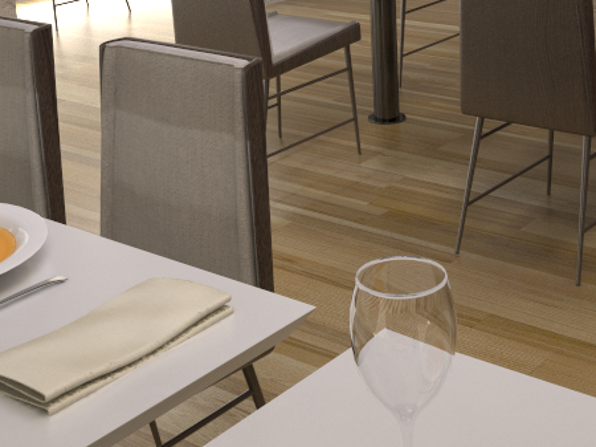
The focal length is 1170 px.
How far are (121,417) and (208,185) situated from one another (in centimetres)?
86

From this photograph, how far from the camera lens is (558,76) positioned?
3.02m

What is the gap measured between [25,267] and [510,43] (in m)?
1.83

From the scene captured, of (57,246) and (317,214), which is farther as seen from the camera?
(317,214)

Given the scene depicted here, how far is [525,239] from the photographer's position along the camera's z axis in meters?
3.45

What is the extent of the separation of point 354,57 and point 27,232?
403 cm

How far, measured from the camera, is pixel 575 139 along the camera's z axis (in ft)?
13.9

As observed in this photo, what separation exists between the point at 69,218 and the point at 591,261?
163 centimetres

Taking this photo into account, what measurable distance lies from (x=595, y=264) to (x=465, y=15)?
78cm

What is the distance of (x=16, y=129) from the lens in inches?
93.1

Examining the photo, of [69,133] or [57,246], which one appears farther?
[69,133]

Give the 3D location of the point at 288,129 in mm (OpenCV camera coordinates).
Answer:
(-39, -363, 4532)

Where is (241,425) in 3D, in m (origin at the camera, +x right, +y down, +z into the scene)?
(-0.06, 0.20, 1.19)

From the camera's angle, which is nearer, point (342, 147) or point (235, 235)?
point (235, 235)

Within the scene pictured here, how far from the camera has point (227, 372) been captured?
1348mm

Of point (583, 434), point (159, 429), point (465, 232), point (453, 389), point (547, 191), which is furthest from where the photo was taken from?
point (547, 191)

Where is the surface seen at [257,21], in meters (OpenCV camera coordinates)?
(-0.13, -0.63, 3.65)

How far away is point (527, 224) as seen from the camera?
11.6ft

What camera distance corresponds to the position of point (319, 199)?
3831 millimetres

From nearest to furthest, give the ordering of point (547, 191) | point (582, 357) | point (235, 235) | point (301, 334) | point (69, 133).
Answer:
1. point (235, 235)
2. point (582, 357)
3. point (301, 334)
4. point (547, 191)
5. point (69, 133)

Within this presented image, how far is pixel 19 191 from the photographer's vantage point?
7.88ft

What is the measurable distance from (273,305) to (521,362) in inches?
58.8

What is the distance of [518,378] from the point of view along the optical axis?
1.24m
